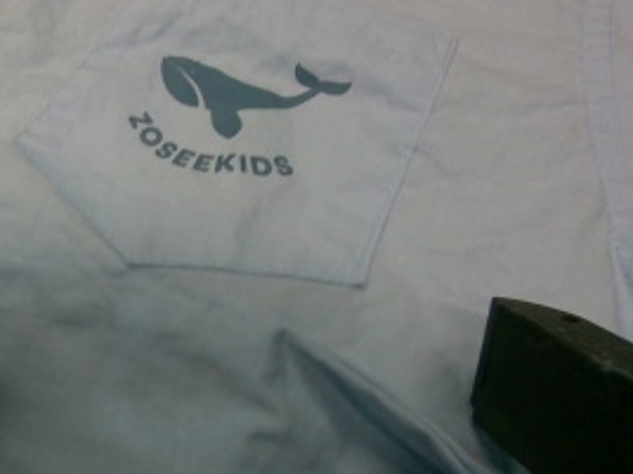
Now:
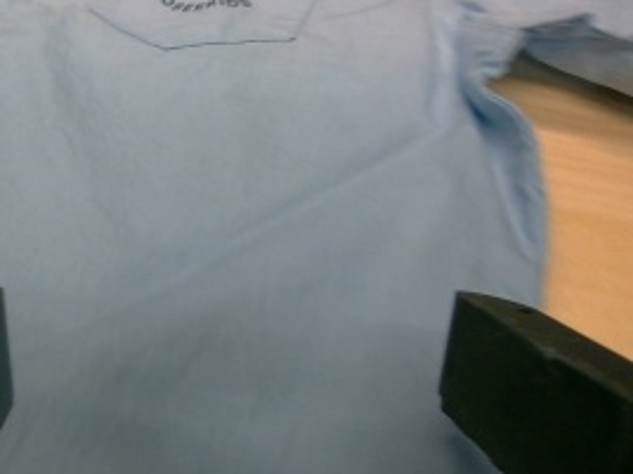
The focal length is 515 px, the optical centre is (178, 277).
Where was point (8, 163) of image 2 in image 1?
out of view
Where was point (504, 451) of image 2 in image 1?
on the gripper
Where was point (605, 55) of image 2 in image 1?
out of view
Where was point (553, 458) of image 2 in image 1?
on the gripper
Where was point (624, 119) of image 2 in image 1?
out of view
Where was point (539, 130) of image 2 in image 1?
out of view
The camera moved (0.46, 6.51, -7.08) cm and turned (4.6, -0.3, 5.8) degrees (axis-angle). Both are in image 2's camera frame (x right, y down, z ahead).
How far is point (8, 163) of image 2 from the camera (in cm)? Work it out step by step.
Match in image 1: out of view, so can't triangulate
Depth ≈ 16.8 cm
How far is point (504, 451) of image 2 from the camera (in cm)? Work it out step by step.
Match in image 1: it moves with the camera, so can't triangulate
Depth ≈ 8.0 cm
